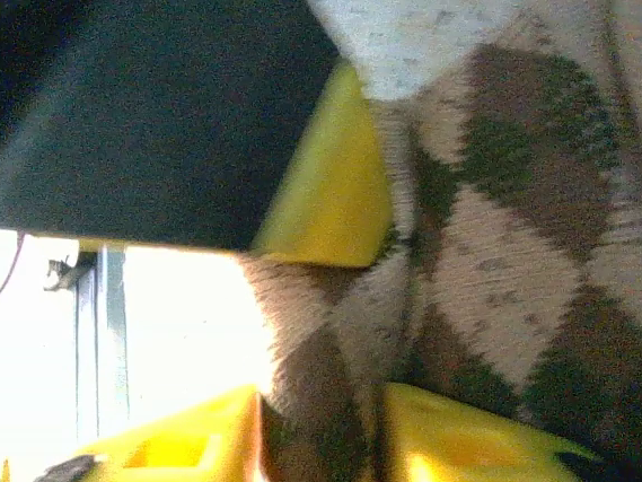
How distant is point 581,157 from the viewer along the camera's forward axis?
0.079 m

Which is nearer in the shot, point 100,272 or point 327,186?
point 327,186

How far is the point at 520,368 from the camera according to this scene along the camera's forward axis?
8.1 centimetres

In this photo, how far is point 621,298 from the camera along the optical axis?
73 millimetres

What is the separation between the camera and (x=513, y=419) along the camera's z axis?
0.080 metres

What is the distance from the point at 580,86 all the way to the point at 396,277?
50mm

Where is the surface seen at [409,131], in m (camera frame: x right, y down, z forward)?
(0.021, -0.026, 0.106)

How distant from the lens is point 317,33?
0.066m

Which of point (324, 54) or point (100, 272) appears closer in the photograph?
point (324, 54)

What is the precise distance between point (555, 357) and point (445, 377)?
2.2 centimetres

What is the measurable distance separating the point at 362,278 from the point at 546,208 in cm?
3.7

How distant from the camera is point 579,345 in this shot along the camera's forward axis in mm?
75

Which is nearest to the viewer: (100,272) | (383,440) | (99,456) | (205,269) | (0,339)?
(99,456)

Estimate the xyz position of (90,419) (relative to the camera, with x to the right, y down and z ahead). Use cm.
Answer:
(-12.0, 9.3, 22.7)

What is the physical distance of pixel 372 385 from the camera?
0.292 ft

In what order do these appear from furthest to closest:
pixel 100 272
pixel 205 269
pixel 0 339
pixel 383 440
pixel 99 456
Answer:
1. pixel 0 339
2. pixel 100 272
3. pixel 205 269
4. pixel 383 440
5. pixel 99 456

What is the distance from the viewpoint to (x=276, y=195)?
6.3cm

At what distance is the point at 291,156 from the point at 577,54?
0.060m

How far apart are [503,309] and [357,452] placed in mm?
40

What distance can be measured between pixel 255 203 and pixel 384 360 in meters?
0.048

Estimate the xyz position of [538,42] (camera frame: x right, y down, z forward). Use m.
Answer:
(0.043, -0.040, 0.088)

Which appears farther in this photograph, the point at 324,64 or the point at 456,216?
the point at 456,216

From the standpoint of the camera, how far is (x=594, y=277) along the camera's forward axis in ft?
0.249
